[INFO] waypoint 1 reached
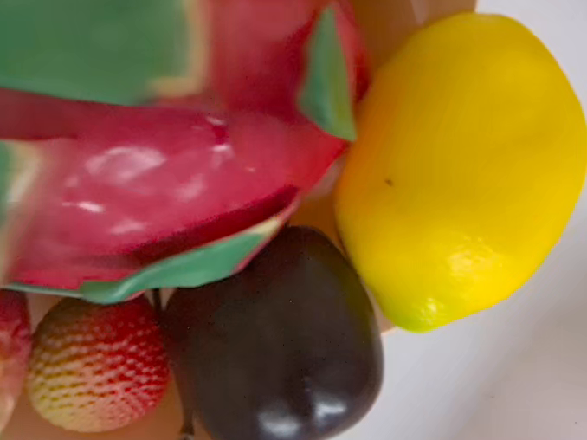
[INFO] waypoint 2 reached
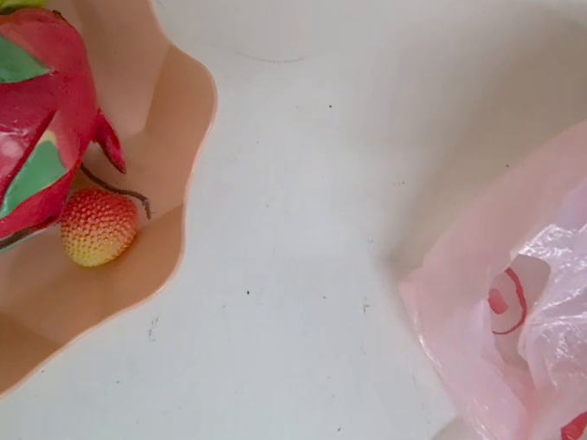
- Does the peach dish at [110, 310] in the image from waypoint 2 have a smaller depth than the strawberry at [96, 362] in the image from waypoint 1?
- no
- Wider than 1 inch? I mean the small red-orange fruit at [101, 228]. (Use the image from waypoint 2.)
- yes
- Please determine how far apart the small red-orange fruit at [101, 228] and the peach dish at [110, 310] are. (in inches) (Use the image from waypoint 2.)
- ~1.5 inches
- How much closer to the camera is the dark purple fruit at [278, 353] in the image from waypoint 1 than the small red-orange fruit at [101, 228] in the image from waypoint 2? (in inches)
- 5.9 inches
